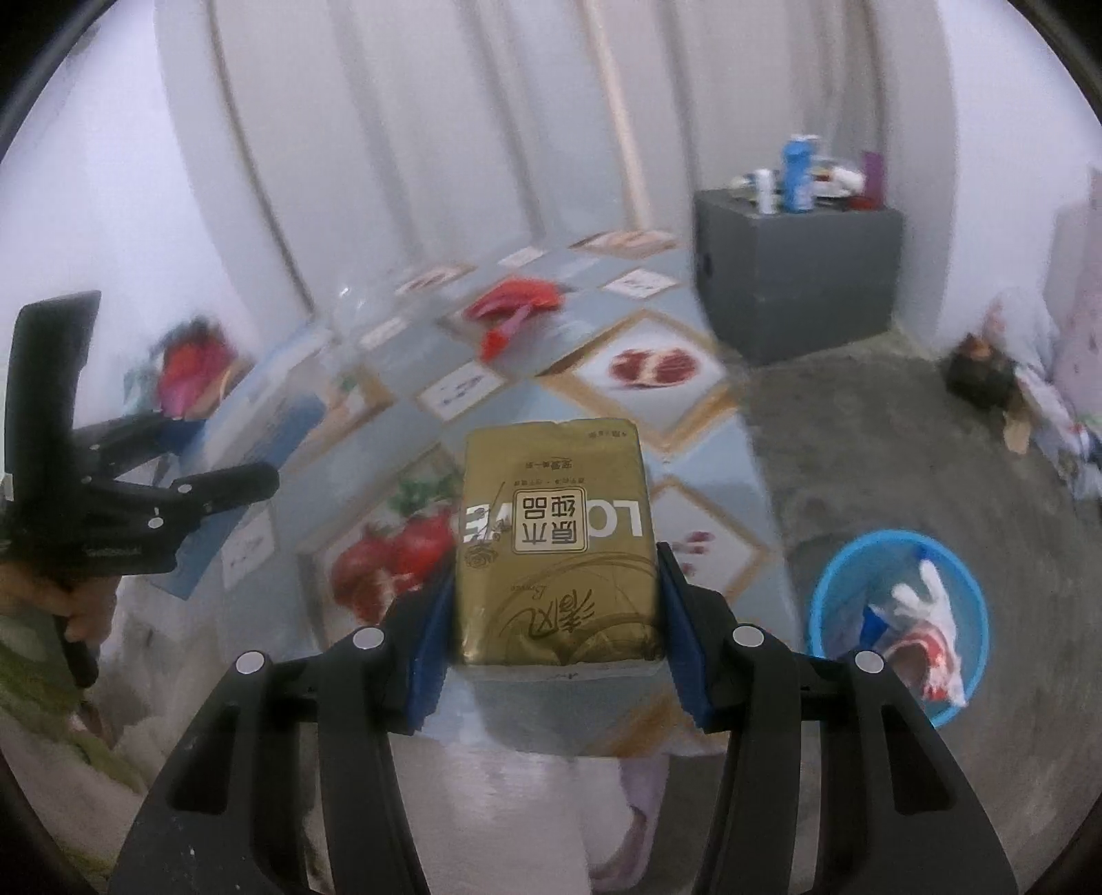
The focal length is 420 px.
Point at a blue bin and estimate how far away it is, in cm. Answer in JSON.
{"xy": [896, 620], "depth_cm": 33.2}
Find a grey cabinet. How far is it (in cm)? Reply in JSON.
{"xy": [799, 276], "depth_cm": 82.5}
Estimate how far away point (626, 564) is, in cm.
9.8
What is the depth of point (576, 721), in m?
0.121
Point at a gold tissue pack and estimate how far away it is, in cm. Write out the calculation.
Location: (555, 544)
Edge pixels: (458, 548), (653, 539)
Size in pixels = √((653 - 458)² + (548 - 539)²) = 195 px
Actual size ≈ 4.9 cm
Depth = focal length × actual size / size in pixels = 420 × 4.9 / 195 = 10.6 cm
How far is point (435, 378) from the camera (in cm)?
30.8
